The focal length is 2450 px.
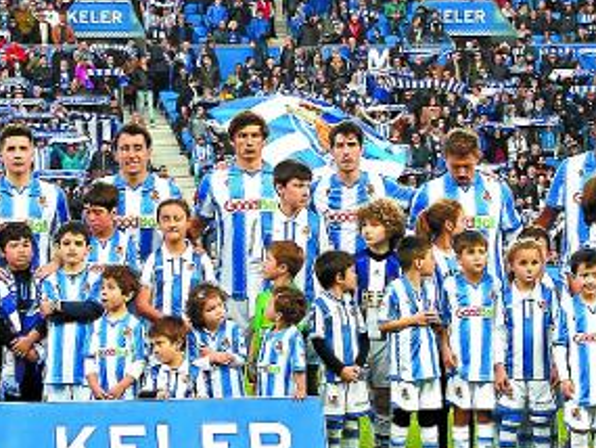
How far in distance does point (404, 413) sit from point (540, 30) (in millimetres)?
32167

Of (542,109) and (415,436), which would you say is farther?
(542,109)

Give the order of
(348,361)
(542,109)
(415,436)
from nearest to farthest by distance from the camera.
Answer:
(348,361)
(415,436)
(542,109)

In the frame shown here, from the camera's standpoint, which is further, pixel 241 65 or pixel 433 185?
pixel 241 65

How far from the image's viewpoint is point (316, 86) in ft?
135

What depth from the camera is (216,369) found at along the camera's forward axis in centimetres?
1370

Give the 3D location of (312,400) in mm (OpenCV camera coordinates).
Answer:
(79, 953, 13244)

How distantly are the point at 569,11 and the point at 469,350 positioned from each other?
33007mm

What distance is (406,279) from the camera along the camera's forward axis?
13.8m

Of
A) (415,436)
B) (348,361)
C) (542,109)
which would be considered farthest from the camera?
(542,109)

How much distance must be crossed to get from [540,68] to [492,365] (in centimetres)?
2952

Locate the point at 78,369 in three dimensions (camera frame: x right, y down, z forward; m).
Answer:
(-1.24, 0.82, 13.81)

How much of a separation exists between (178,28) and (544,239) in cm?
3077

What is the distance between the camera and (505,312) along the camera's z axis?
13.8 metres

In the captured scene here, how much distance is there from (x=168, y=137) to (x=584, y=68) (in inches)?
308

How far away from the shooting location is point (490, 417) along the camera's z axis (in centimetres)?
1396

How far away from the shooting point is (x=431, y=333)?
1378 centimetres

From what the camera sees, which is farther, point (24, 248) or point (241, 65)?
point (241, 65)

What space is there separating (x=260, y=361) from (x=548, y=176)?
2390 cm

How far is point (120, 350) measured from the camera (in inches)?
540

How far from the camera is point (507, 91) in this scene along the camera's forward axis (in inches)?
1611

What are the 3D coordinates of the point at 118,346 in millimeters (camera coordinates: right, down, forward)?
(-1007, 686, 13719)

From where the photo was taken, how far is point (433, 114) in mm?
38749
